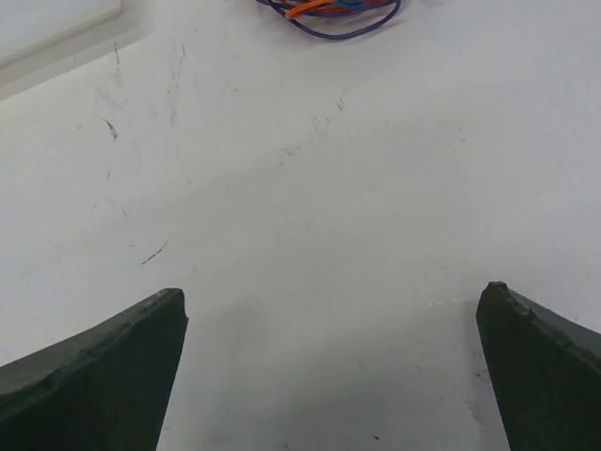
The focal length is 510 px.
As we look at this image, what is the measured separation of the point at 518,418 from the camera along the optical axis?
0.381ft

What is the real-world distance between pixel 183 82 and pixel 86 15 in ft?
0.177

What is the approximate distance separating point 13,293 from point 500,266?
200 millimetres

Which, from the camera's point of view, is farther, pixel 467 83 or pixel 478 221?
pixel 467 83

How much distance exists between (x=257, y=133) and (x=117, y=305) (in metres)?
0.091

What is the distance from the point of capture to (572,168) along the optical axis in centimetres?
17.7

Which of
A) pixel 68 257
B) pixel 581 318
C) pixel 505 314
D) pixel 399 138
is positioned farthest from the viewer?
pixel 68 257

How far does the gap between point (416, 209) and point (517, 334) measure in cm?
7.8

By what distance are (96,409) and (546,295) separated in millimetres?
138

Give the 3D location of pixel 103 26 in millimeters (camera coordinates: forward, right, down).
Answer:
(266, -101, -102)

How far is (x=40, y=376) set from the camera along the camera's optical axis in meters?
0.085

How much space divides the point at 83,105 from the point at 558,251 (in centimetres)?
22.2

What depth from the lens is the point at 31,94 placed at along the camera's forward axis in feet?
0.868

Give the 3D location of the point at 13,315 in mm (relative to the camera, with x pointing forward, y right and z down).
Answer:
(219, -121, 38)

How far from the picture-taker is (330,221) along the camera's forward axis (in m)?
0.195

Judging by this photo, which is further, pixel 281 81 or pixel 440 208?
pixel 281 81

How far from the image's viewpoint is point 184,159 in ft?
0.736

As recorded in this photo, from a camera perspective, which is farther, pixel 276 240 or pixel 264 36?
pixel 264 36

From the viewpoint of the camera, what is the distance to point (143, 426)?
118 millimetres

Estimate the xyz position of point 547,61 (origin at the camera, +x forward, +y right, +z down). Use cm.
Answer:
(19.5, 9.8, -6.5)

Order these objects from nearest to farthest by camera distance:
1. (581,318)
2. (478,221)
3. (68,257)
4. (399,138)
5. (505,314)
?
(505,314) < (581,318) < (478,221) < (399,138) < (68,257)

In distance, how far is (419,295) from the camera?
175 millimetres

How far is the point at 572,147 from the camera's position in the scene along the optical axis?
0.590 ft
